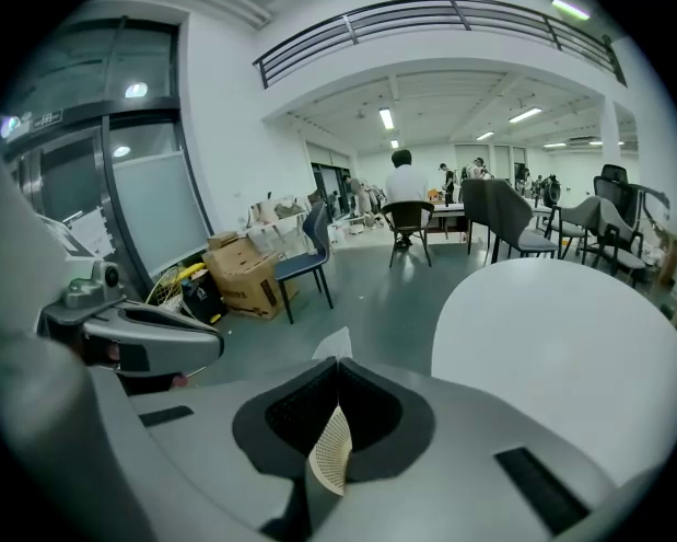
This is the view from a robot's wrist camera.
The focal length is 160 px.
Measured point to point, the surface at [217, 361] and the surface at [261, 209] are 147 cm apart.
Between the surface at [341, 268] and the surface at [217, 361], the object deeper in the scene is the surface at [341, 268].
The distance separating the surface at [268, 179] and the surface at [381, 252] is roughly 205 cm.
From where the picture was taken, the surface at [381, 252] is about 222 cm away.
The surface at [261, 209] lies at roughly 159 cm from the camera.
